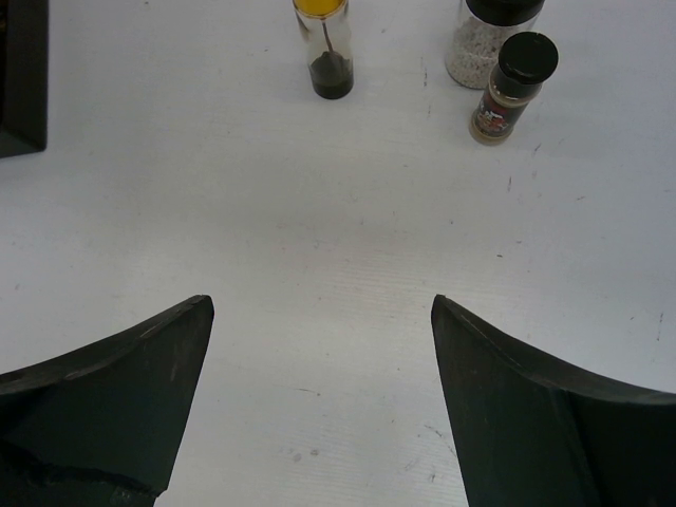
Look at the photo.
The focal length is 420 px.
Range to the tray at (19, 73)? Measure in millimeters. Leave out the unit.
404
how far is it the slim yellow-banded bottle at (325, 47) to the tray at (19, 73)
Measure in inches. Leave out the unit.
12.2
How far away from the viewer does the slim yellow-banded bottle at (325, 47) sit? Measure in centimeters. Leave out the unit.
34.2
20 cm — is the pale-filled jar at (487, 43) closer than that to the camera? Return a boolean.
false
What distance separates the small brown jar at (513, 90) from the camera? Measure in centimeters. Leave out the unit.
30.6
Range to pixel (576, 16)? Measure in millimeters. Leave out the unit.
408
